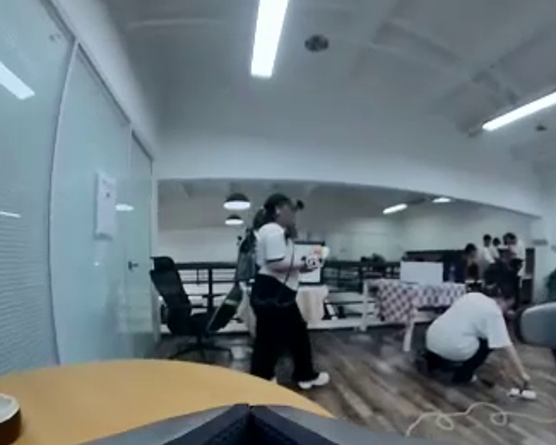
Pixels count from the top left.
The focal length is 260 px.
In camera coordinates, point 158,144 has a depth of 315 centimetres.
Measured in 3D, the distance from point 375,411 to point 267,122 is 353 centimetres.
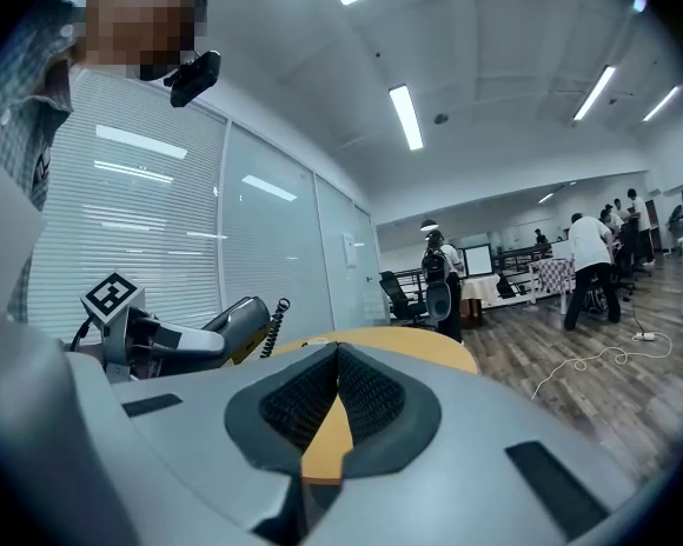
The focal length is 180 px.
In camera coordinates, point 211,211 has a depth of 86 centimetres.
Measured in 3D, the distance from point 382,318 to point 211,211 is 305 centimetres.
